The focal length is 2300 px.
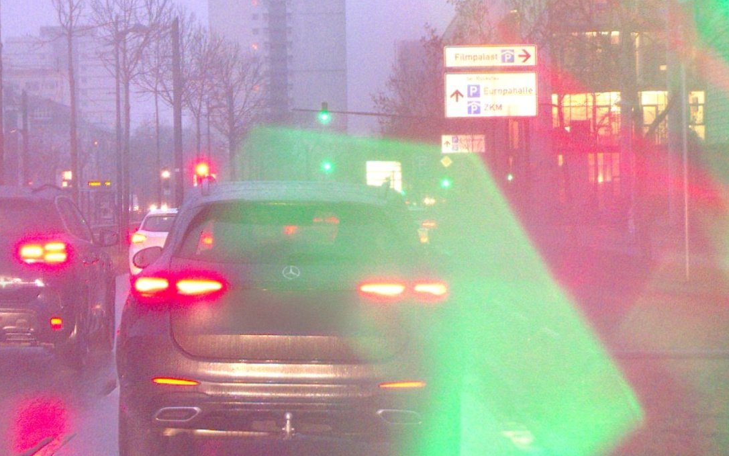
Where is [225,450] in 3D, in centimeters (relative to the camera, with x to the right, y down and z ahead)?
(-69, 111, 1152)

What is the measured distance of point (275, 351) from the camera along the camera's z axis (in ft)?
37.8

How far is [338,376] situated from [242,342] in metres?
0.51

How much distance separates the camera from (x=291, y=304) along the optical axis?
11.6m

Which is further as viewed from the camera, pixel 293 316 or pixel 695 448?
pixel 695 448

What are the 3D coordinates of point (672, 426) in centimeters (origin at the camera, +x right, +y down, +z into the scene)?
(199, 126, 1482)

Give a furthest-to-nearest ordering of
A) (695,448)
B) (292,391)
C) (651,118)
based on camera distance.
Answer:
(651,118), (695,448), (292,391)

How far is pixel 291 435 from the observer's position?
11.5 m

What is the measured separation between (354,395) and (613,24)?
38109mm

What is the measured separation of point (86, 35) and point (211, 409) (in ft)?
144

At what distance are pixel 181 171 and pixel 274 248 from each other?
61 centimetres

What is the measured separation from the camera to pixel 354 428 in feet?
37.8

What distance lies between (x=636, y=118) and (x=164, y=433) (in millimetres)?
38181

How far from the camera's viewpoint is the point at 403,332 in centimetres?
1156

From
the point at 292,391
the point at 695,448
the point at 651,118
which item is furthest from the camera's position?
the point at 651,118

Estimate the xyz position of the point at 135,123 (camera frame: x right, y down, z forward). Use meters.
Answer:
(-1.14, -0.52, 11.46)

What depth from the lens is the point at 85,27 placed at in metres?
54.6

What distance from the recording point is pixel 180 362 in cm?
1157

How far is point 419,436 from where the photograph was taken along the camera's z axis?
11.5m

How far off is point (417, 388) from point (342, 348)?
43cm

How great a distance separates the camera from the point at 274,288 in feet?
37.9

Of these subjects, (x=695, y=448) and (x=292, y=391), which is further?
(x=695, y=448)
